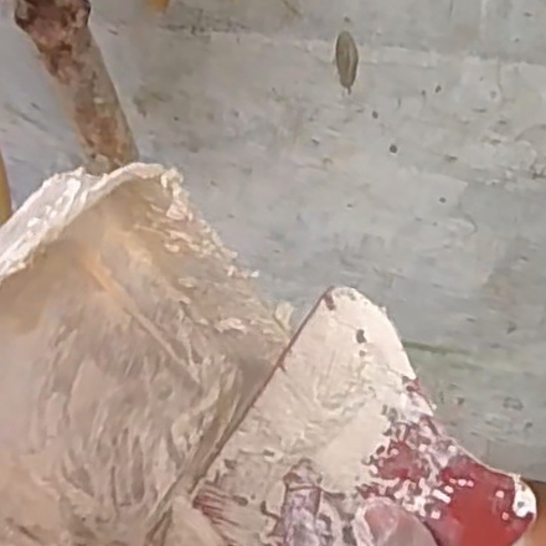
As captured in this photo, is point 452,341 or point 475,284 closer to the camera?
point 475,284

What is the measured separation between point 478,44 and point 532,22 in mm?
31

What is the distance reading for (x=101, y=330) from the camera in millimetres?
282

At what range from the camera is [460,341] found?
720 millimetres

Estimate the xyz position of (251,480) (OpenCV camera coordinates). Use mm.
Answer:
(-8, 80, 319)

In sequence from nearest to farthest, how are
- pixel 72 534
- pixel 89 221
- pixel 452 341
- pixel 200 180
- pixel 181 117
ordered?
pixel 89 221 → pixel 72 534 → pixel 181 117 → pixel 200 180 → pixel 452 341

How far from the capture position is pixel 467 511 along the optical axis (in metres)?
0.286

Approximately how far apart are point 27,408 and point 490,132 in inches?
11.93

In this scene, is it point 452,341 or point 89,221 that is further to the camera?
point 452,341

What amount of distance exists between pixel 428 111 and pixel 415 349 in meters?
0.341

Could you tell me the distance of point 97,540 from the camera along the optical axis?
0.988 ft

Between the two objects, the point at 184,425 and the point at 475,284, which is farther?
the point at 475,284

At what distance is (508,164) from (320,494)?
25.6cm

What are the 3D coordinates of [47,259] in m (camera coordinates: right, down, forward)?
(-0.068, -0.004, 0.256)

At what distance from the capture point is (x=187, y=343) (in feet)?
1.037

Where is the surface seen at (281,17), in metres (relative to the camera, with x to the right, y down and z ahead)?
(0.004, -0.131, 0.412)

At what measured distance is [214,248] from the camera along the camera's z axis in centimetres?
26.2

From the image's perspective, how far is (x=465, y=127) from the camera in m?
0.456

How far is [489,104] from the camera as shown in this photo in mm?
434

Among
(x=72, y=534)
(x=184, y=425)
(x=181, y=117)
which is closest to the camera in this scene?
(x=72, y=534)

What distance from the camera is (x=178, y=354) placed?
0.314 metres

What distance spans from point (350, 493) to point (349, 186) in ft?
0.886

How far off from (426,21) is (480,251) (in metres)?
0.228
